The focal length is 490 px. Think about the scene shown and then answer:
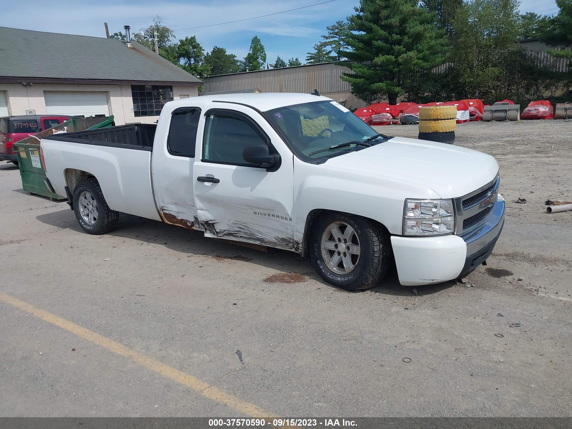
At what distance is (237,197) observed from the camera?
206 inches

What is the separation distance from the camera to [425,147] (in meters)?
5.36

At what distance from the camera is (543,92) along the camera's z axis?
102 ft

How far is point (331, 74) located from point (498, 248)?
36.7 meters

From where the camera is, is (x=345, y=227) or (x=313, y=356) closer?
(x=313, y=356)

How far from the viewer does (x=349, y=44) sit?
34781 millimetres

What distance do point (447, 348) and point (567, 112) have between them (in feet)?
74.2

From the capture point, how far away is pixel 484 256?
4496 mm

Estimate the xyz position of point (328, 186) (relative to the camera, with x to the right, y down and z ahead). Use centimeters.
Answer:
(40, -26, 454)

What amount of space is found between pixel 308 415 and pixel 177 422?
0.81 metres

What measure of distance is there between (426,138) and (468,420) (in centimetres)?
910

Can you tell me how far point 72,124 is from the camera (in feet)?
41.7

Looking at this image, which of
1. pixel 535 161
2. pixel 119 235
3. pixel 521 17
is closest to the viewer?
pixel 119 235

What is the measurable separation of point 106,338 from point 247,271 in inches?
70.5

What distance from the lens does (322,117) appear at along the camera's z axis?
561 centimetres

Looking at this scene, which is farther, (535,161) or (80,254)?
(535,161)

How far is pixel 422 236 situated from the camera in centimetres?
417

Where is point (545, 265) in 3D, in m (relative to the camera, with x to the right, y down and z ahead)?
(2.68, 0.53, 5.04)

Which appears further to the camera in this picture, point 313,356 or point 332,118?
point 332,118

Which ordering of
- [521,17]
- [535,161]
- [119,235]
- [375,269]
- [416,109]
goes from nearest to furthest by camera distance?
[375,269] < [119,235] < [535,161] < [416,109] < [521,17]

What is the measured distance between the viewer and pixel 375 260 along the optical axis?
441 cm

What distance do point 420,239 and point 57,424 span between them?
300 centimetres

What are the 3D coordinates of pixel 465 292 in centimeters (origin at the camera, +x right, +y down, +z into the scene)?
(167, 72, 452)
